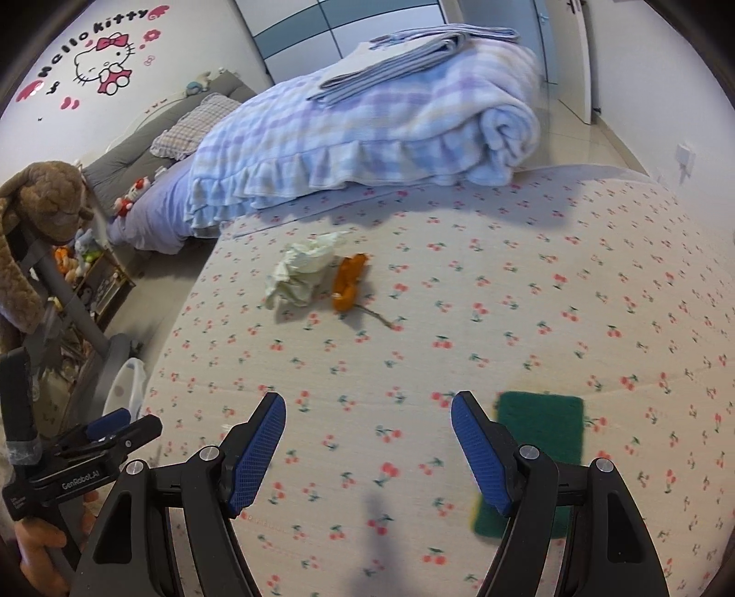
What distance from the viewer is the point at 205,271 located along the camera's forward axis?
1.286 feet

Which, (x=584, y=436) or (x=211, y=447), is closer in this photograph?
(x=211, y=447)

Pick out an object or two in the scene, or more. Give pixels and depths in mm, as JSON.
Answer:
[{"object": "wrapper", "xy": [348, 280], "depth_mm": 263}, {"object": "rolled plaid blanket", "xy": [377, 123], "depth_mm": 264}, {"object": "tissue", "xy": [301, 271], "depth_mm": 249}]

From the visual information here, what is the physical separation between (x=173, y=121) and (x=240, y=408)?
207.5 centimetres

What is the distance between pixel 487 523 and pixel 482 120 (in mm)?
321

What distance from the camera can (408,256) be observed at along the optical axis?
281 mm

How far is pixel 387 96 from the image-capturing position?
24.6cm

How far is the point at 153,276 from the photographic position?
49.44 inches

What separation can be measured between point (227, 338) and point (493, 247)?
29.9 centimetres

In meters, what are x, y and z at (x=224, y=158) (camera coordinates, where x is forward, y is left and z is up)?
(0.403, 0.266, 0.302)

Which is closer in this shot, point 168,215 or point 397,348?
point 397,348

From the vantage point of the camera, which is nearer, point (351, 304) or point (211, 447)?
point (211, 447)

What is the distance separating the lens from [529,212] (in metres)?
0.268

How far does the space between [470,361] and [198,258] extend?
1.303m

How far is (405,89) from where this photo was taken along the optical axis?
9.39 inches

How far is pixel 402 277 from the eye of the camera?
0.267 meters

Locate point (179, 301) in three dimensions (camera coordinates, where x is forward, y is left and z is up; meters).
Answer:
(0.971, 0.779, 0.089)

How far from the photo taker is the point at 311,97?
280mm
